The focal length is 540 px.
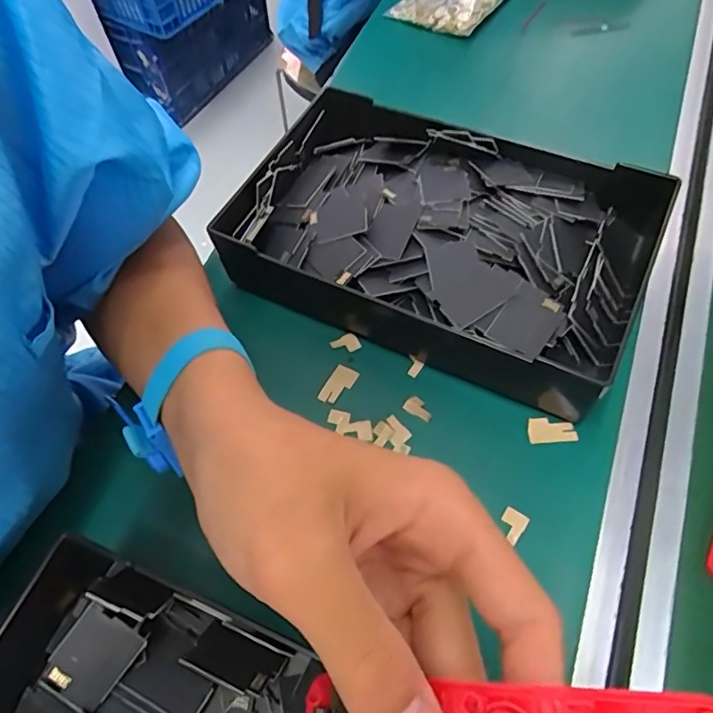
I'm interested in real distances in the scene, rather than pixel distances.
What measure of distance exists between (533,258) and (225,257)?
0.20 metres

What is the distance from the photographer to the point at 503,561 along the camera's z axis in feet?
0.54

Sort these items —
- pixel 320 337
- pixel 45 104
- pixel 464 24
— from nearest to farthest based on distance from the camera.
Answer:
pixel 45 104, pixel 320 337, pixel 464 24

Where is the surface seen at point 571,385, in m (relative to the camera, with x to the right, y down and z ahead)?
(0.127, 0.017, 0.319)

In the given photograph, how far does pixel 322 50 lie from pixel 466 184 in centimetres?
61.5

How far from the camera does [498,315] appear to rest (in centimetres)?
30.8

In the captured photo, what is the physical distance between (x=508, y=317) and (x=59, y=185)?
0.23 meters

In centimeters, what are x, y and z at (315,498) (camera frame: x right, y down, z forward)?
(-1.3, 4.3, 16.4)

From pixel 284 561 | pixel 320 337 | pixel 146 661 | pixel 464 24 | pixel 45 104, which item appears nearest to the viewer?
pixel 284 561

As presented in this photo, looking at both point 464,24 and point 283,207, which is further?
point 464,24

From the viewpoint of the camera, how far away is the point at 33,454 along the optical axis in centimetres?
26.1

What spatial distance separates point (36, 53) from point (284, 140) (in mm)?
193

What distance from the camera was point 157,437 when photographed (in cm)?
23.8

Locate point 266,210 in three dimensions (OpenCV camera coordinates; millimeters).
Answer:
(-58, -94, 348)

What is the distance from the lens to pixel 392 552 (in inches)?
7.25

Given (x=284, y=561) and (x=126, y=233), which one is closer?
(x=284, y=561)

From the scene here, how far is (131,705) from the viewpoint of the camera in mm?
237

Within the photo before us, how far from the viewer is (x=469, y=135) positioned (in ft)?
1.17

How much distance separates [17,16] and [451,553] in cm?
24.8

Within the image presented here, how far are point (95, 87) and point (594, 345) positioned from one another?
11.18 inches

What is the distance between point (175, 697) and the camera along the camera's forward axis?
0.24 meters

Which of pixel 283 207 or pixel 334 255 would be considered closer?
pixel 334 255

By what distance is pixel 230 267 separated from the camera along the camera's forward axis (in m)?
0.37
